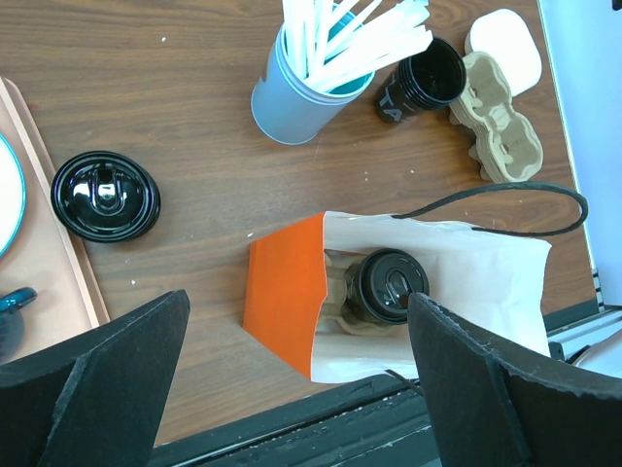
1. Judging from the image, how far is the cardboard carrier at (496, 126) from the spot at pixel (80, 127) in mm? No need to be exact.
Straight line: 577 millimetres.
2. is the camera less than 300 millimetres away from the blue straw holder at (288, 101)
nope
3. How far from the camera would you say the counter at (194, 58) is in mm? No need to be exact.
Depth: 495 millimetres.
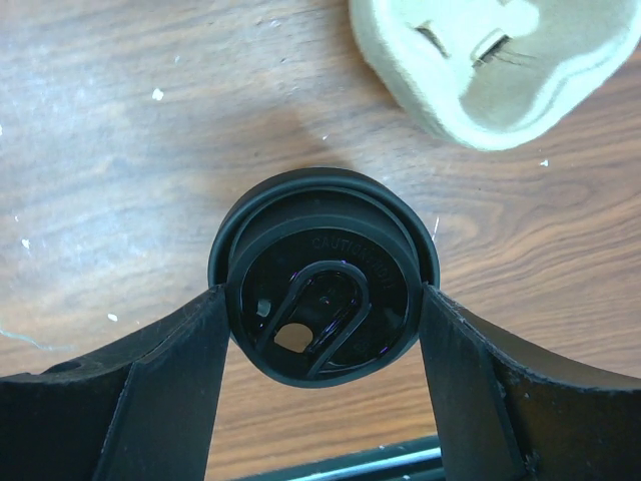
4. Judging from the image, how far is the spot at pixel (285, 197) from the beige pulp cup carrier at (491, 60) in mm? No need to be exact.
Straight line: 132 millimetres.
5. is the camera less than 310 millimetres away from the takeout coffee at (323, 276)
yep
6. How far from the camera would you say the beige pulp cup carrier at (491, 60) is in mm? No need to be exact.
Depth: 191 millimetres.
